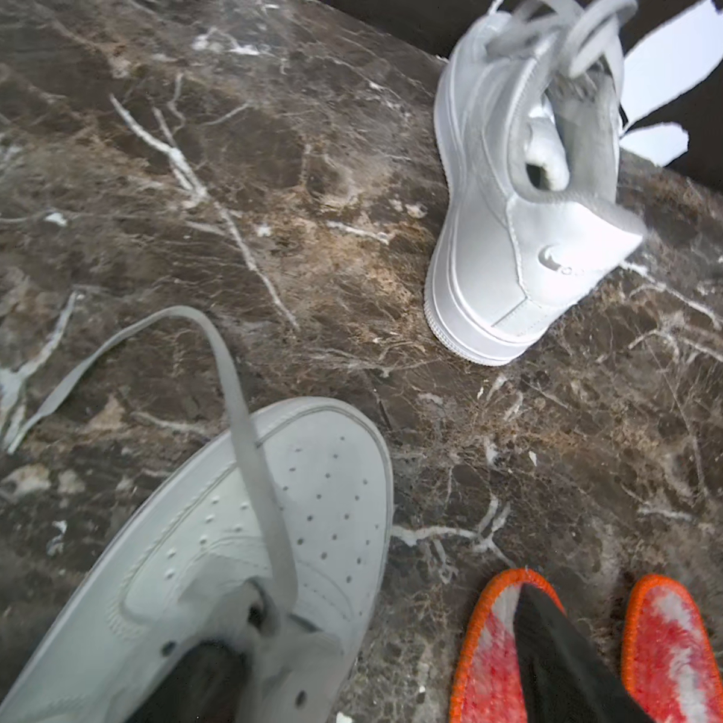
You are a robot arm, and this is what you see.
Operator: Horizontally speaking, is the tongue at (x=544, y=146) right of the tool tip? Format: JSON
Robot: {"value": true}
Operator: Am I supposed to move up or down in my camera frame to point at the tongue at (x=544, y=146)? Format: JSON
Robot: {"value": "up"}
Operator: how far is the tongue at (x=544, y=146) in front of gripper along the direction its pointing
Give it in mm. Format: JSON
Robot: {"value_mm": 188}
